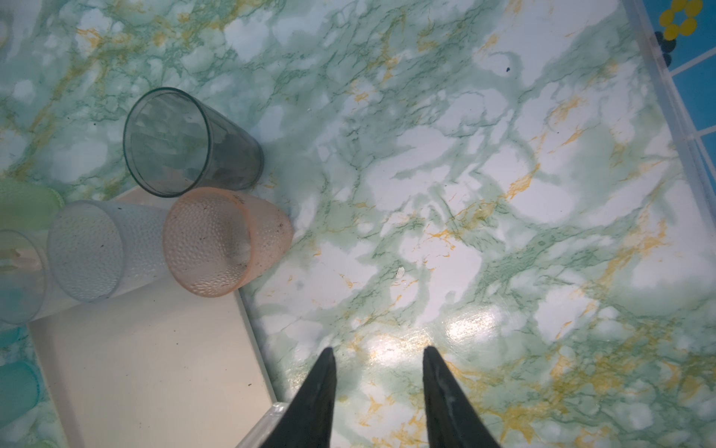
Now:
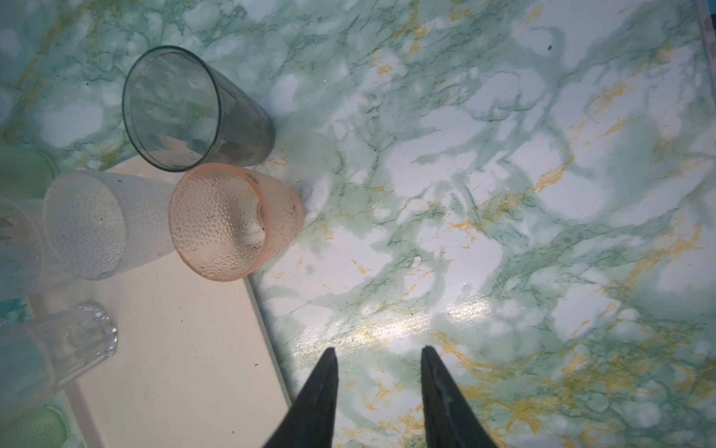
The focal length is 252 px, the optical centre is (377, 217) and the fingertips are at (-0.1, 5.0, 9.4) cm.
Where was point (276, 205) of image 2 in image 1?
[262, 222]
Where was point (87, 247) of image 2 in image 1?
[86, 272]
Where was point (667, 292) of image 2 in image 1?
[642, 288]
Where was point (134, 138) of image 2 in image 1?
[133, 170]
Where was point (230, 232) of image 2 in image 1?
[222, 252]
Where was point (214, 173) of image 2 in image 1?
[205, 197]
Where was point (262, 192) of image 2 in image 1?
[247, 211]
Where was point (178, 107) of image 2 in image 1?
[175, 140]
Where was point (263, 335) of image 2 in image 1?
[255, 353]
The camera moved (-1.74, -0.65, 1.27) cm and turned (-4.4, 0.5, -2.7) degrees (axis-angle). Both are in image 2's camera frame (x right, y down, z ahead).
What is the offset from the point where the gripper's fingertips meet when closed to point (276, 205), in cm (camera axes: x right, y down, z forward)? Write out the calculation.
In image 1: (262, 222)
Lens distortion: small
With the camera's turn undone = (262, 222) rotated by (4.4, -0.5, 2.7) degrees = (259, 197)
Shift in x = 259 - 276 = -17 px
Pixels from centre = 259 - 377 = -118 px
Depth = (focal length * move right - pixels from centre * move ahead) / shift = (252 * (-1.74) - (-118) * 1.27) / (-17) = (-438.48 - (-149.86)) / (-17) = -288.62 / (-17) = 17.0 cm
Right of the camera = (x - centre x) * depth / focal length = (276 - 377) * 17.0 / 252 = -6.8 cm
Down from the camera = (y - centre y) * depth / focal length = (205 - 217) * 17.0 / 252 = -0.8 cm
From the fingertips = (right, down, depth) - fingertips = (-6.8, -0.8, 17.0) - (-0.1, 5.0, 9.4) = (-6.7, -5.8, 7.6) cm
Between the fingers? no
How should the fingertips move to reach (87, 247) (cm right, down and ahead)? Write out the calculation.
In image 1: (86, 272)
Lens distortion: small
With the camera's turn undone = (86, 272) rotated by (4.4, -0.5, 2.7) degrees = (82, 239)
Shift in y = 239 - 247 = -8 px, too small to triangulate
Depth by eye ~ 17.7 cm
Right of the camera ~ -20.5 cm
Down from the camera ~ 2.0 cm
From the fingertips = (right, down, depth) - fingertips = (-20.5, 2.0, 17.7) - (-0.1, 5.0, 9.4) = (-20.4, -3.0, 8.3) cm
Between the fingers? no
